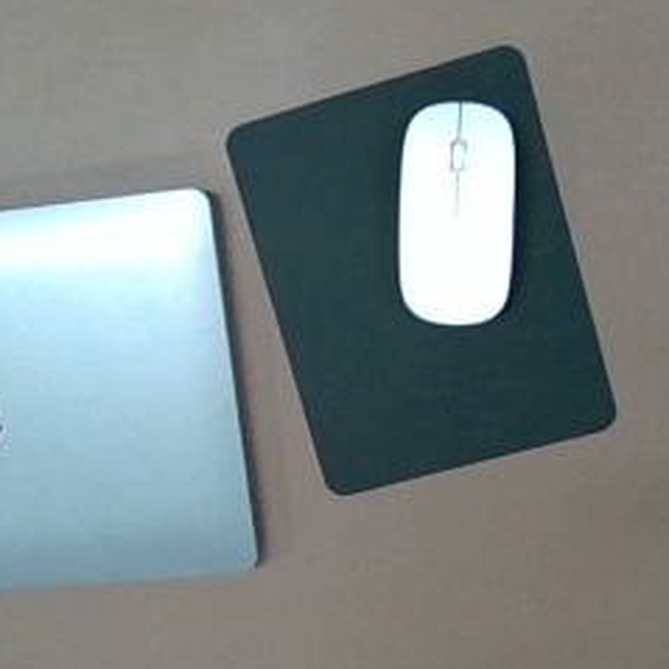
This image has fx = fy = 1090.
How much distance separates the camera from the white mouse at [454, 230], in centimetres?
about 55.8 centimetres
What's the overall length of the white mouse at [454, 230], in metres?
about 0.115 metres
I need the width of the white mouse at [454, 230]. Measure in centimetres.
about 5.7 centimetres
